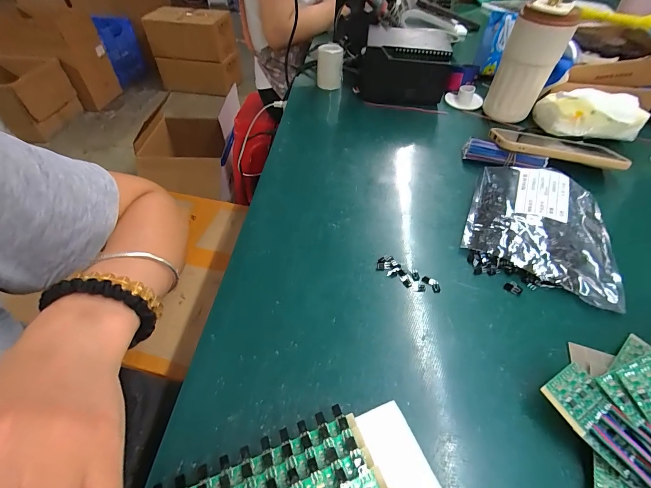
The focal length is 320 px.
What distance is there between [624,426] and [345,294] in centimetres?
21.3

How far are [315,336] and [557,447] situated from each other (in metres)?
0.18

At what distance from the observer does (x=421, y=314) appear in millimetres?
286

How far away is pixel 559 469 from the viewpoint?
0.21 metres

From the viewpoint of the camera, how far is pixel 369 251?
334 mm

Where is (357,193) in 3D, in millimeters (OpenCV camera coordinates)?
(41, -64, 400)

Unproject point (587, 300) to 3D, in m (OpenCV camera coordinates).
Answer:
(0.247, 0.053, 0.298)

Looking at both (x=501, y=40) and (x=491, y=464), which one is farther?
(x=501, y=40)

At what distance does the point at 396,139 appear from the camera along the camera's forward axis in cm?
49.9

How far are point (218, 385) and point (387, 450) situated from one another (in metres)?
0.12

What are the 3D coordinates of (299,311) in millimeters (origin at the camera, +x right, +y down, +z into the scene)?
(-23, 60, 283)

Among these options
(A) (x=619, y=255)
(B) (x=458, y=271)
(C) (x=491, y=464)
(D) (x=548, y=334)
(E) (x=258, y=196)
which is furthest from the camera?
(A) (x=619, y=255)

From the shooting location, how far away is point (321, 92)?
0.59 m

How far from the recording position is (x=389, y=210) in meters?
0.38

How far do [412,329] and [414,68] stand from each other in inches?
18.07

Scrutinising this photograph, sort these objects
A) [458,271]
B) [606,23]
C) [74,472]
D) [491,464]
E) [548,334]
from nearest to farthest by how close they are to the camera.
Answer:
[74,472] < [491,464] < [548,334] < [458,271] < [606,23]

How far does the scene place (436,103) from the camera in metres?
0.56

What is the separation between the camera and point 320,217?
0.37 m

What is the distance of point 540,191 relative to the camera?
35.4 centimetres

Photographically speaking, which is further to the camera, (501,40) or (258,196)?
(501,40)

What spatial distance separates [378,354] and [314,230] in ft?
0.50

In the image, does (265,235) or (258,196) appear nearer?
(265,235)

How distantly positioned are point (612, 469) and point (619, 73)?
618 millimetres
